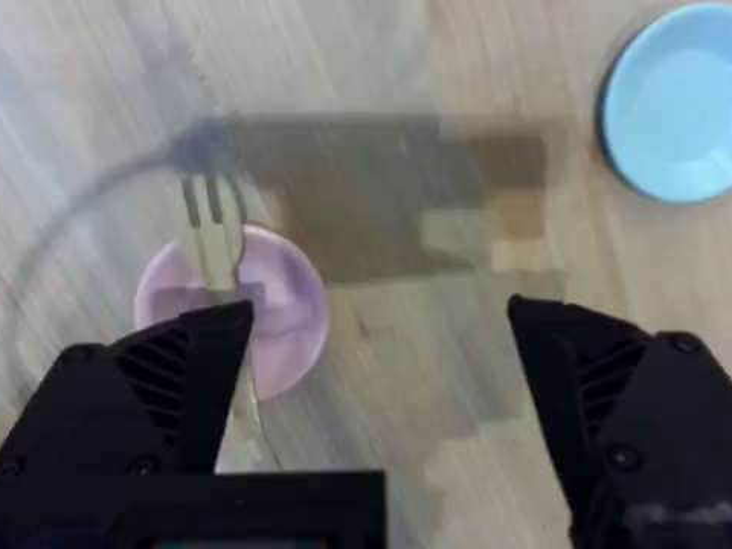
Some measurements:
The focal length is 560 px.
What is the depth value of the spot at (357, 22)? about 21.9cm
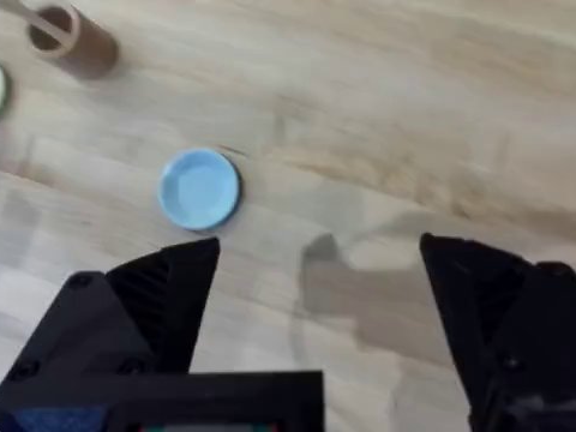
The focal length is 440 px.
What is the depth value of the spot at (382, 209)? about 40.5cm
